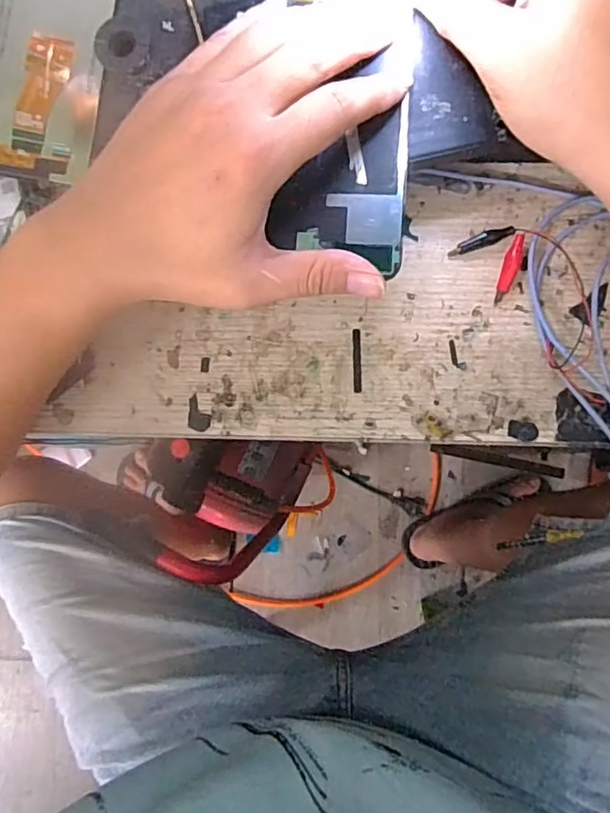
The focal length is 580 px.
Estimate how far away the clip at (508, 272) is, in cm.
32.5
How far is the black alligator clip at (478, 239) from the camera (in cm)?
32.8
